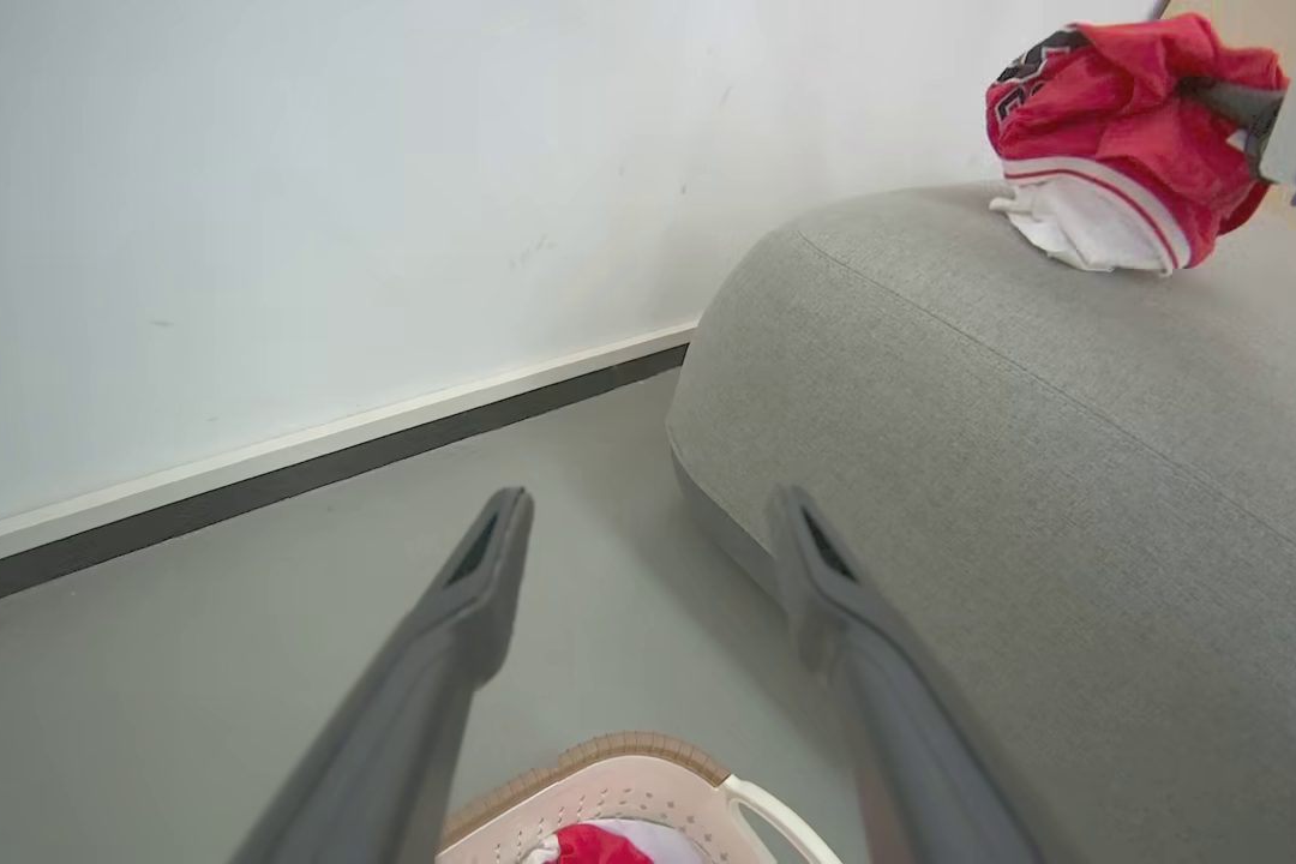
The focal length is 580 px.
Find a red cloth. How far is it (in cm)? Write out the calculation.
Location: (1091, 121)
Edges: (1024, 56), (1249, 172)
Apparent size = √((1249 − 1024)² + (172 − 56)²) = 253 px
True size ≈ 15.9 cm
Distance = focal length × true size ÷ apparent size = 580 × 15.9 ÷ 253 = 36.5 cm
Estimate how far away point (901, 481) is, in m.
0.366
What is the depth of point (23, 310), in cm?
33.5
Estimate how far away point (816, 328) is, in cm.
39.3
